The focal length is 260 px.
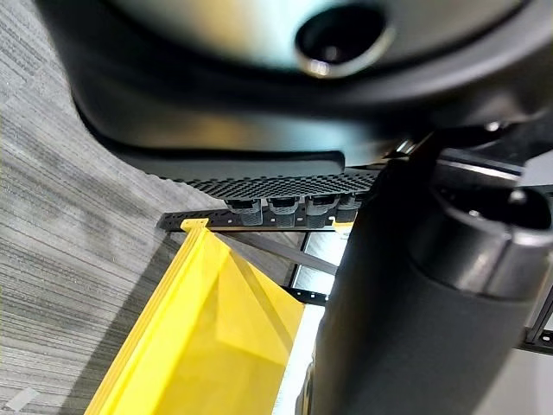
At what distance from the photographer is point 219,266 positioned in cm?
60.4

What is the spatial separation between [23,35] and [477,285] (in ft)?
2.48

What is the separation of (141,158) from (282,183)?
0.04 metres

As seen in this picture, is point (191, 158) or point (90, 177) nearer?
point (191, 158)

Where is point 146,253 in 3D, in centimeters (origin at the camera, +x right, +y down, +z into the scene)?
(-36.6, 9.1, 67.5)

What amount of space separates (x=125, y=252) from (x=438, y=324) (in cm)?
72.4

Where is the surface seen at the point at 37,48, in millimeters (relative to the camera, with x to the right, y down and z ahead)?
(-477, -322, 486)

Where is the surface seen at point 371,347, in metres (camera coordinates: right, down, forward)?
(0.019, 0.030, 0.062)

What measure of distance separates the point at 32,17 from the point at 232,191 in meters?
0.70

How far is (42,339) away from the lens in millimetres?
518

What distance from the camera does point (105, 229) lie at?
0.60 m

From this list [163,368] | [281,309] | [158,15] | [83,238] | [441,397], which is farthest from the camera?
[281,309]

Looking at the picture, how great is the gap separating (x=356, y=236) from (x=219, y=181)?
0.139 ft

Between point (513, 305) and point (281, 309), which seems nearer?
point (513, 305)

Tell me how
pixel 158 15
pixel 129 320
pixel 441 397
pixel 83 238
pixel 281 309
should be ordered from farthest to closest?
pixel 281 309 → pixel 129 320 → pixel 83 238 → pixel 441 397 → pixel 158 15

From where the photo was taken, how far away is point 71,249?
551mm

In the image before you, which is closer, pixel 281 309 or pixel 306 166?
pixel 306 166

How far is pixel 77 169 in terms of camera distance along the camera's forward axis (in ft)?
1.81

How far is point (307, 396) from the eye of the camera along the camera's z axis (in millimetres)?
116

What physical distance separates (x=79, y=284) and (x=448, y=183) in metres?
0.72

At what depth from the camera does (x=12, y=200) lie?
475 mm

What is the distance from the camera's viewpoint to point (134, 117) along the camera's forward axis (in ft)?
0.17

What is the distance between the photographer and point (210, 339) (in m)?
0.59
